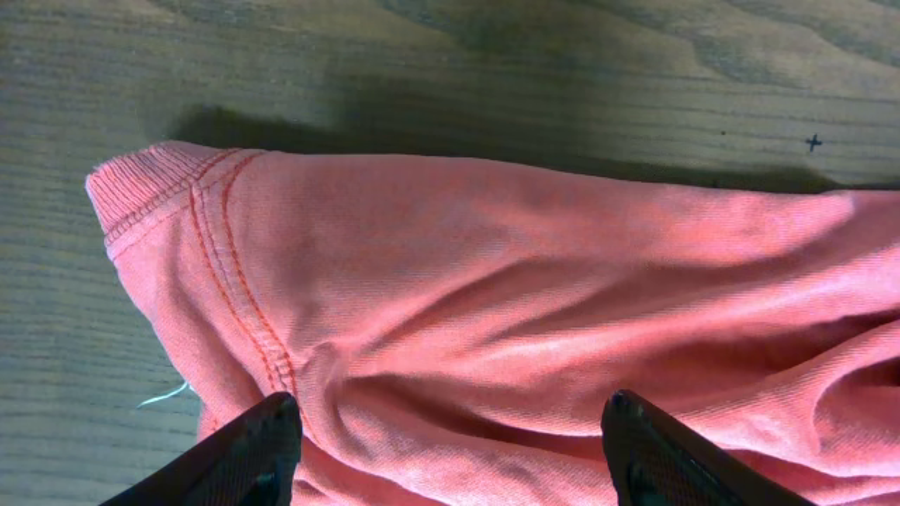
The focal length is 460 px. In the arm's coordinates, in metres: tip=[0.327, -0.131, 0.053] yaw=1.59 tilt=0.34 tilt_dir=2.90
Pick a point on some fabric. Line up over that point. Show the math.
Fabric: pixel (447, 294)
Where the gripper would land: (436, 343)
Error right in the image ≈ 0.003 m
Error up in the image ≈ 0.016 m
Image right, in the arm's axes = (cos(yaw), sin(yaw)) = (cos(1.59), sin(1.59)) = (-0.019, 1.000)
Image up, in the arm's axes = (-sin(yaw), cos(yaw)) = (-1.000, -0.019)
Move = error right × image right + error up × image up = 0.003 × (-0.019, 1.000) + 0.016 × (-1.000, -0.019) = (-0.016, 0.003) m
Goal = tip + move = (0.327, -0.131) + (-0.016, 0.003) = (0.311, -0.128) m
Length of the move = √((-0.016)² + 0.003²) = 0.016 m
Lined up before the move (within 0.02 m)? 0.016 < 0.02, so yes
